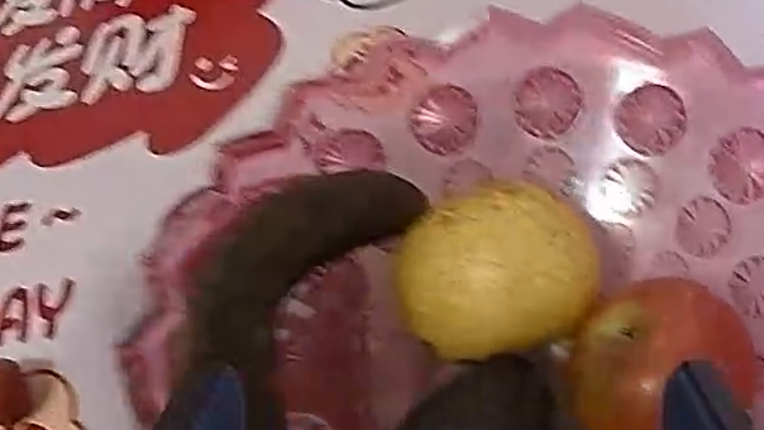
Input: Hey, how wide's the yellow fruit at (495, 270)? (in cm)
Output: about 6.8 centimetres
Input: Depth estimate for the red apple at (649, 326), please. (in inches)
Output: about 9.3 inches
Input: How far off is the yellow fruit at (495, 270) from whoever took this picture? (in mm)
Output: about 250 millimetres
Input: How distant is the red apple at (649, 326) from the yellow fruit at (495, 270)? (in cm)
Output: about 5.3 centimetres
